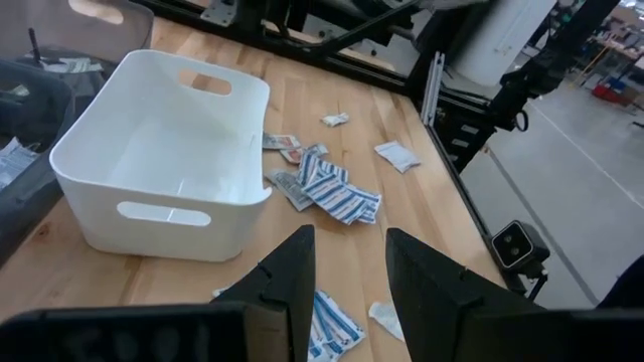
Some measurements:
1. If each object's y is its pixel distance from the top edge of the image, which is farther from zero, the blue-striped packet seen at (329,192) or the small white packet seen at (332,120)?
The blue-striped packet
2. Would the dark plastic bin seen at (36,97) be right of centre in a horizontally flipped copy of this image?
Yes
3. Trimming the image from the bottom edge upward, which of the blue-striped packet seen at (329,192) or the small white packet seen at (332,120) stays visible longer?
The small white packet
